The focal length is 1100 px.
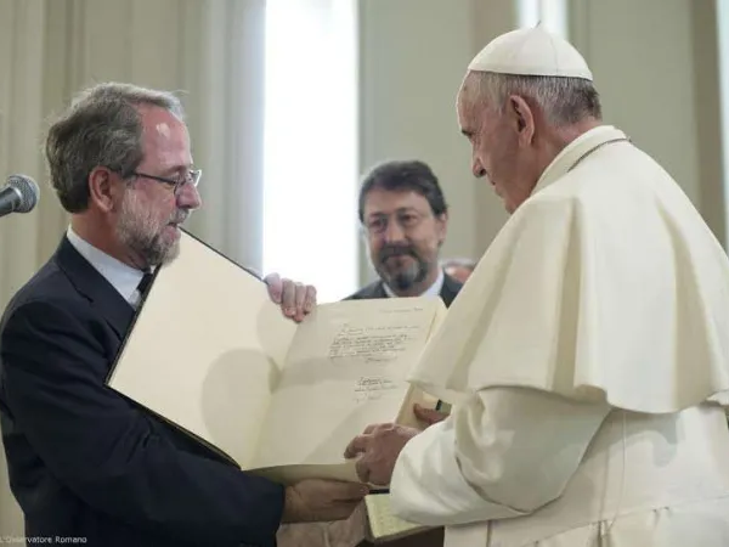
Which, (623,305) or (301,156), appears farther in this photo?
(301,156)

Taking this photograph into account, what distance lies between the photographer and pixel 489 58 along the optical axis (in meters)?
2.44

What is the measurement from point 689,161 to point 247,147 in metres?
2.17

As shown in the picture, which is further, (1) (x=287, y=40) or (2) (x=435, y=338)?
(1) (x=287, y=40)

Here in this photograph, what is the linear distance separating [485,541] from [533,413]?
0.33 meters

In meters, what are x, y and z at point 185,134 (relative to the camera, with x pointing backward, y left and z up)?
(-3.04, 0.50, 0.38)

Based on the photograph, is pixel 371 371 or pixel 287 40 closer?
pixel 371 371

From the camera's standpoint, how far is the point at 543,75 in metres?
2.39

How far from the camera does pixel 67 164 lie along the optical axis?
9.68ft

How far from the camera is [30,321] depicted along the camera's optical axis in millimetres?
2614

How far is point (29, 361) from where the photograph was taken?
2.59 meters

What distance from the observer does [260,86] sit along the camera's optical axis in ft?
17.4

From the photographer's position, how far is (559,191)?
216 centimetres

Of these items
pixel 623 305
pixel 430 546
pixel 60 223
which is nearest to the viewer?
pixel 623 305

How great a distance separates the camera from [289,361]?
2.82 metres

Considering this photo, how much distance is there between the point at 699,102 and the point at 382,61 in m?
1.61

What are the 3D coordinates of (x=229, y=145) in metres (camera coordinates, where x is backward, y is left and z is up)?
(-5.23, 0.65, 0.61)

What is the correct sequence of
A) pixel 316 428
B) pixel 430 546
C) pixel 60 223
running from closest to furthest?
pixel 316 428, pixel 430 546, pixel 60 223

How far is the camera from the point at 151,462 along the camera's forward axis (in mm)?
2539

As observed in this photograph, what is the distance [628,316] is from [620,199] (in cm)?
24

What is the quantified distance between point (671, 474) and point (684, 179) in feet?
11.6

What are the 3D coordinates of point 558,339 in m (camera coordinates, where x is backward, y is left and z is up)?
(-2.05, -0.36, -0.12)

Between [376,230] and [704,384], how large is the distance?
258 cm
